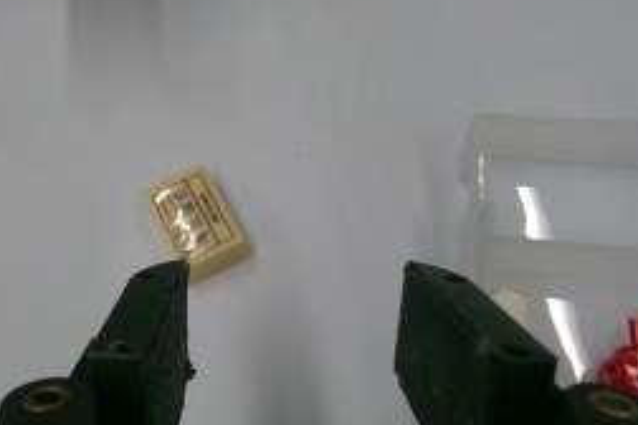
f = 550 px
The eraser at <198, 223>, length end to end?
a) 34 millimetres
b) 121 millimetres
c) 51 millimetres
d) 79 millimetres
Answer:
a
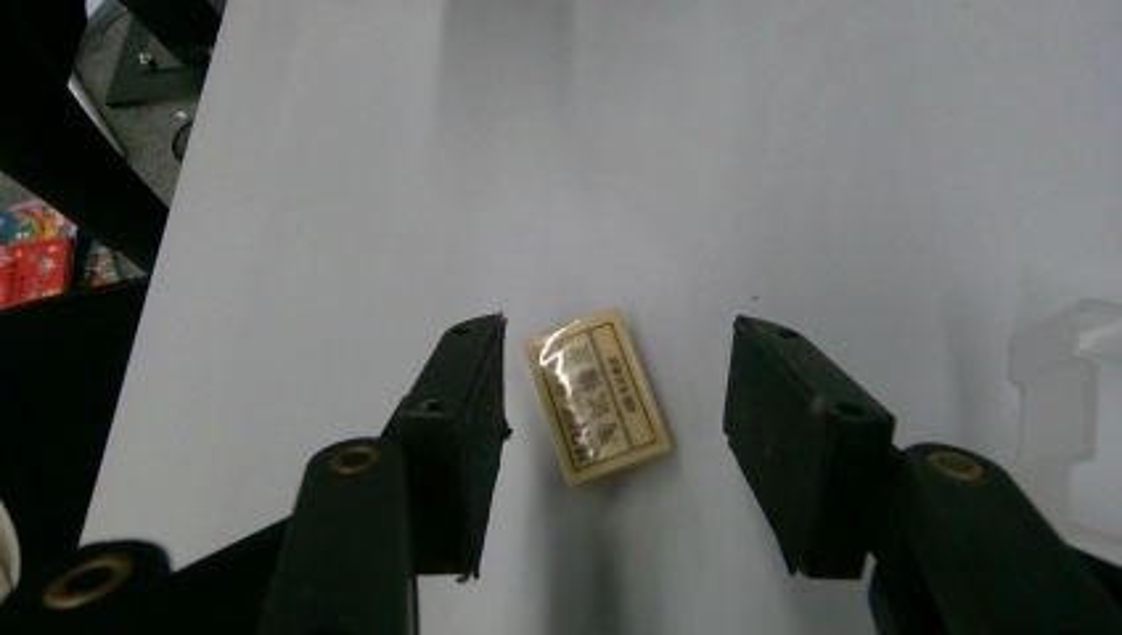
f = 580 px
The small cream eraser at <596, 400>, length end to end?
a) 33 millimetres
b) 136 millimetres
c) 53 millimetres
d) 85 millimetres
Answer:
a
